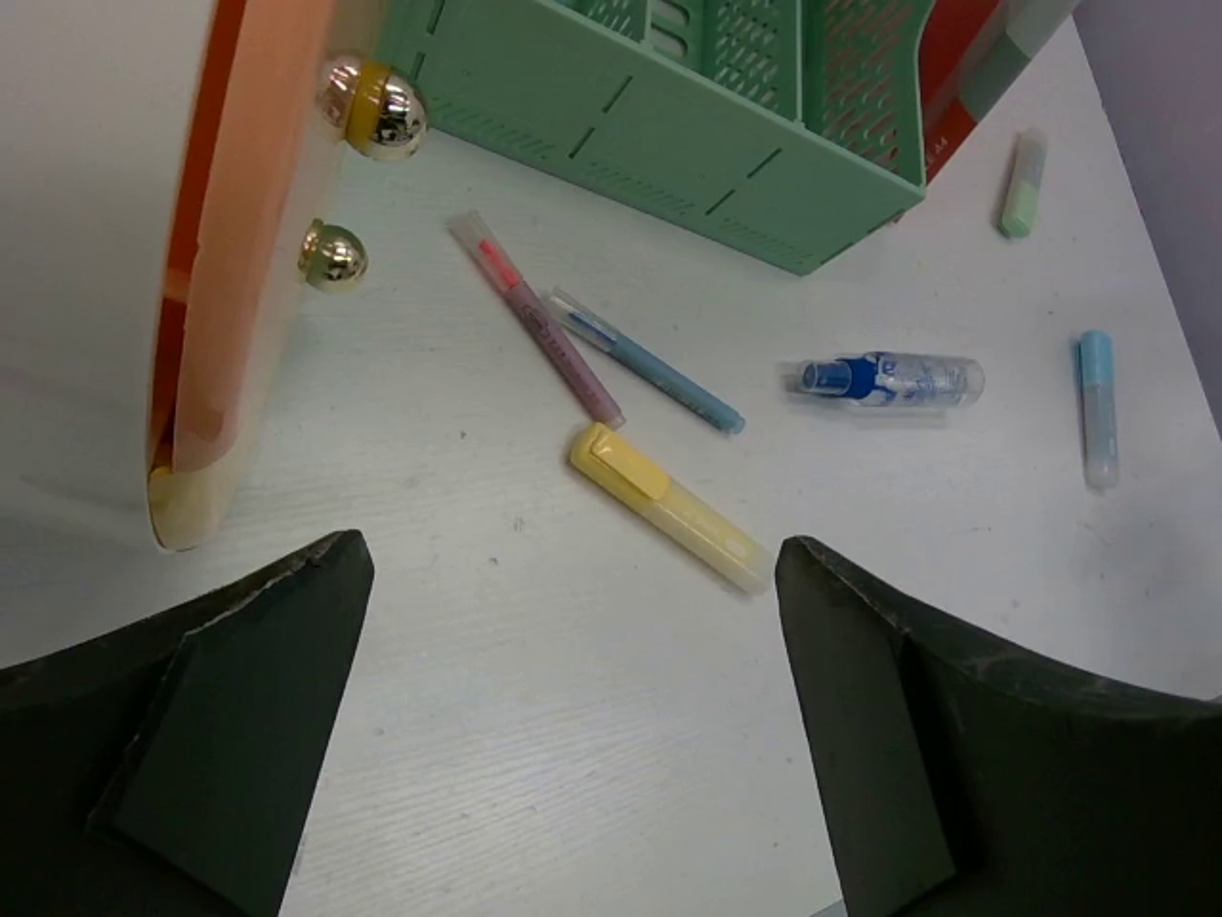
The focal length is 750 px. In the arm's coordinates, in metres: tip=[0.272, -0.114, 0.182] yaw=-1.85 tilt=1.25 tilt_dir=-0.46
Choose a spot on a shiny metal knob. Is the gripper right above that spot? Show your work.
Shiny metal knob: pixel (333, 262)
Spot straight below the gripper: (381, 628)
Error right in the image ≈ -0.042 m
Error up in the image ≈ 0.110 m
Image right, in the arm's axes = (cos(yaw), sin(yaw)) = (cos(-1.85), sin(-1.85)) = (-0.276, -0.961)
Image up, in the arm's axes = (-sin(yaw), cos(yaw)) = (0.961, -0.276)
Move = error right · image right + error up · image up = -0.042 · (-0.276, -0.961) + 0.110 · (0.961, -0.276) = (0.117, 0.010) m
Target = tip + move = (0.272, -0.114) + (0.117, 0.010) = (0.389, -0.104) m
Distance to move = √(0.117² + 0.010²) = 0.117 m
Lined up (within 0.02 m)? 0.117 ≥ 0.02, so no
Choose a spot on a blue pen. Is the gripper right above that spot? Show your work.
Blue pen: pixel (569, 314)
Spot straight below the gripper: (381, 628)
Error right in the image ≈ 0.072 m
Error up in the image ≈ 0.149 m
Image right, in the arm's axes = (cos(yaw), sin(yaw)) = (cos(-1.85), sin(-1.85)) = (-0.276, -0.961)
Image up, in the arm's axes = (-sin(yaw), cos(yaw)) = (0.961, -0.276)
Move = error right · image right + error up · image up = 0.072 · (-0.276, -0.961) + 0.149 · (0.961, -0.276) = (0.123, -0.110) m
Target = tip + move = (0.272, -0.114) + (0.123, -0.110) = (0.395, -0.224) m
Distance to move = √(0.123² + (-0.110)²) = 0.165 m
Lined up (within 0.02 m)? 0.165 ≥ 0.02, so no
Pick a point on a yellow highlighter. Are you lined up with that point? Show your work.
Yellow highlighter: pixel (604, 457)
Spot straight below the gripper: (381, 628)
Error right in the image ≈ 0.087 m
Error up in the image ≈ 0.078 m
Image right, in the arm's axes = (cos(yaw), sin(yaw)) = (cos(-1.85), sin(-1.85)) = (-0.276, -0.961)
Image up, in the arm's axes = (-sin(yaw), cos(yaw)) = (0.961, -0.276)
Move = error right · image right + error up · image up = 0.087 · (-0.276, -0.961) + 0.078 · (0.961, -0.276) = (0.051, -0.105) m
Target = tip + move = (0.272, -0.114) + (0.051, -0.105) = (0.323, -0.219) m
Distance to move = √(0.051² + (-0.105)²) = 0.117 m
Lined up (within 0.02 m)? 0.117 ≥ 0.02, so no
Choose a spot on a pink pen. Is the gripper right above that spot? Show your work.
Pink pen: pixel (468, 228)
Spot straight below the gripper: (381, 628)
Error right in the image ≈ 0.019 m
Error up in the image ≈ 0.178 m
Image right, in the arm's axes = (cos(yaw), sin(yaw)) = (cos(-1.85), sin(-1.85)) = (-0.276, -0.961)
Image up, in the arm's axes = (-sin(yaw), cos(yaw)) = (0.961, -0.276)
Move = error right · image right + error up · image up = 0.019 · (-0.276, -0.961) + 0.178 · (0.961, -0.276) = (0.166, -0.067) m
Target = tip + move = (0.272, -0.114) + (0.166, -0.067) = (0.438, -0.181) m
Distance to move = √(0.166² + (-0.067)²) = 0.179 m
Lined up (within 0.02 m)? 0.179 ≥ 0.02, so no
